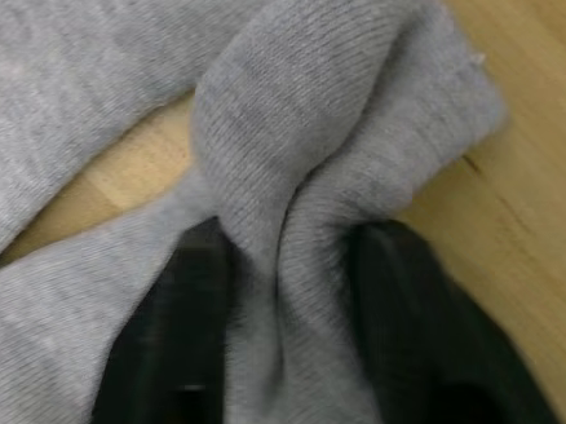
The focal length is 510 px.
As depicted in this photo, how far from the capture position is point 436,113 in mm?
87

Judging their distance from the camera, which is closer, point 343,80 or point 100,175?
point 343,80

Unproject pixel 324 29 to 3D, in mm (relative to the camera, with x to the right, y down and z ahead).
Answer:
(6, -28, 76)

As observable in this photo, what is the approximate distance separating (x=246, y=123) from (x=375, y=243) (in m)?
0.028

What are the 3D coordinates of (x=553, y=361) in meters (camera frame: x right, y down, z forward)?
(0.059, 0.032, 0.116)

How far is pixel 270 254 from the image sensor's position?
0.087 meters

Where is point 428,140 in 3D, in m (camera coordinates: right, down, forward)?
(0.025, -0.012, 0.087)

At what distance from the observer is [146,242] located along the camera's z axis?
0.100 metres

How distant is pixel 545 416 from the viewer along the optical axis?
0.213 ft

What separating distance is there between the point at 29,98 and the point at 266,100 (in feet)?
0.172

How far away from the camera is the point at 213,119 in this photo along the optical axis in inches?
3.18

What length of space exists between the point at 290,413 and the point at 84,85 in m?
0.074

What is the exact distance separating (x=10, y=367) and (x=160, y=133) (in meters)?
0.057

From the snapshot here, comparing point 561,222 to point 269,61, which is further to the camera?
point 561,222

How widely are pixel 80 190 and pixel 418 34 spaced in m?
0.075

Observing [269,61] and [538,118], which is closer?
[269,61]

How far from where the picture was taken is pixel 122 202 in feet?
0.357

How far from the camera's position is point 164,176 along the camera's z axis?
0.351 feet

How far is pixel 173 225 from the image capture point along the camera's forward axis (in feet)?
0.328

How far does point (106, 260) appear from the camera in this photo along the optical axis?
0.330ft
